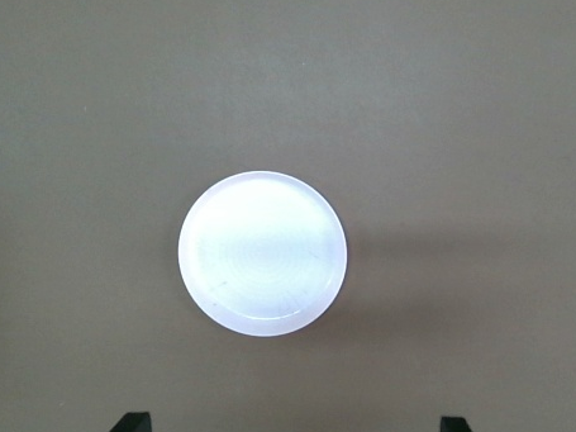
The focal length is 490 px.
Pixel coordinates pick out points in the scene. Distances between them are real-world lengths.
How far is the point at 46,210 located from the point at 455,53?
482 millimetres

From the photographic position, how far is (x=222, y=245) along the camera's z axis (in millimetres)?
559

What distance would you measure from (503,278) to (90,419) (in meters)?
0.523

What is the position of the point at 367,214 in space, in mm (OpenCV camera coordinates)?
(90, -1, 545)

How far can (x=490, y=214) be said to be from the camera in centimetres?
53.4

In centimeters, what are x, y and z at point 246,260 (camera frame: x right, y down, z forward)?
(-4.6, 5.1, 55.9)

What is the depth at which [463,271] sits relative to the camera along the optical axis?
0.543 metres

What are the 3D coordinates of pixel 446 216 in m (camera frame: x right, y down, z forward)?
(0.178, 0.000, 0.538)

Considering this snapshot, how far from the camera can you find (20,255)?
1.917ft

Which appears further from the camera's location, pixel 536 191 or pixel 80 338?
pixel 80 338

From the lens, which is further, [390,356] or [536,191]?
[390,356]

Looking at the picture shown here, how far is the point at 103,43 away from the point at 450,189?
1.328ft

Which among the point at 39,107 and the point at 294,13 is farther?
the point at 39,107

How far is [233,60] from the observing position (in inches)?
21.24

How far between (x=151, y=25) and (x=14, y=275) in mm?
322

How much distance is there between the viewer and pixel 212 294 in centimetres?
56.3

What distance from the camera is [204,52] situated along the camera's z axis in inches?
21.30

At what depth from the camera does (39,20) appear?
55.2 centimetres

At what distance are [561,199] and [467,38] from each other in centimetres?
20.5

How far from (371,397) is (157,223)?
0.322 meters

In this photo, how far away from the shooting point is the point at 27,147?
569 mm
